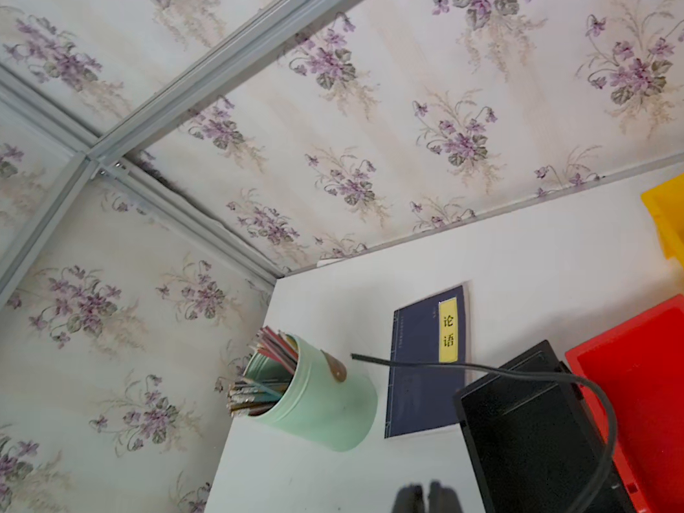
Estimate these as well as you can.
[INFO] the point at (x=391, y=74) camera depth: 568 mm.
[INFO] the point at (x=140, y=295) range from camera: 817 mm.
[INFO] farther target (the point at (x=439, y=141), the point at (x=340, y=231)): The point at (x=340, y=231).
[INFO] measured distance the point at (x=664, y=413) to the point at (x=439, y=141): 425 mm.
[INFO] closest to lens, the point at (x=664, y=413) or the point at (x=631, y=499): The point at (x=631, y=499).
[INFO] depth reading for the point at (x=234, y=251): 940 mm.
[INFO] the point at (x=234, y=251) ↔ the point at (x=391, y=74) distance: 510 mm.
[INFO] Euclidean the point at (x=631, y=499)–the point at (x=140, y=295): 768 mm.
